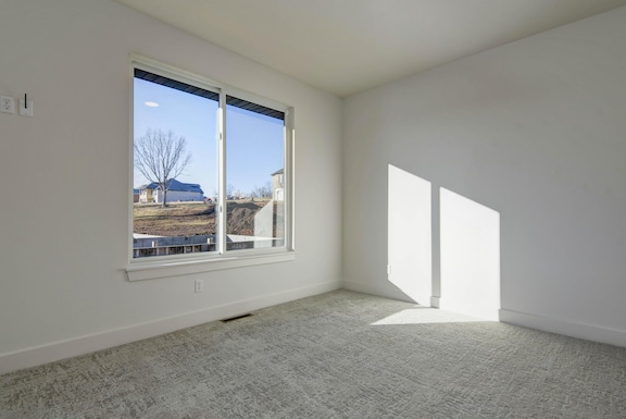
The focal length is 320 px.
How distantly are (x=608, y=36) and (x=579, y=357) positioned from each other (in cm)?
259

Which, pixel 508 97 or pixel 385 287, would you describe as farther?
pixel 385 287

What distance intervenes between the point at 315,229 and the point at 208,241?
1478 millimetres

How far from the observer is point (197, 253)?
327cm

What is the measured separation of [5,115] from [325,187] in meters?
3.17

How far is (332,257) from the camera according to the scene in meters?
4.53

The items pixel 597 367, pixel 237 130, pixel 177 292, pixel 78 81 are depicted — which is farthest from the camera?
pixel 237 130

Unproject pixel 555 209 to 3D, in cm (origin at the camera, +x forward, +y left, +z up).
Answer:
(281, -220, 0)

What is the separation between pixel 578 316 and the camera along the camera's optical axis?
268cm

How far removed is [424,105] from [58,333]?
4.07 m

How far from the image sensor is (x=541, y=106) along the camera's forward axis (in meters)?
2.91

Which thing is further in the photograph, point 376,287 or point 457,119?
point 376,287

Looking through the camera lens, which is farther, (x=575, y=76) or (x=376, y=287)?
(x=376, y=287)

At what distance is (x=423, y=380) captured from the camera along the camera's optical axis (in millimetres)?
1995

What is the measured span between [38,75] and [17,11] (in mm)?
412

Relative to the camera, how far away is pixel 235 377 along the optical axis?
6.83 ft

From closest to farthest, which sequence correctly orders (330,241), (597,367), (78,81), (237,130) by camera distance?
(597,367)
(78,81)
(237,130)
(330,241)

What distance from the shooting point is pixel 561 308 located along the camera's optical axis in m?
2.77

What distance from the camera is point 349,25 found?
291 centimetres

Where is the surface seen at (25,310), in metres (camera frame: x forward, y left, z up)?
(2.26, 1.98, -0.70)

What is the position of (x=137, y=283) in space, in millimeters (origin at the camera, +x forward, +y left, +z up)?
(2752, 1486, -629)

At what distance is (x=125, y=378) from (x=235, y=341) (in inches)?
32.3

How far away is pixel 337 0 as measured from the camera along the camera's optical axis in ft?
8.49
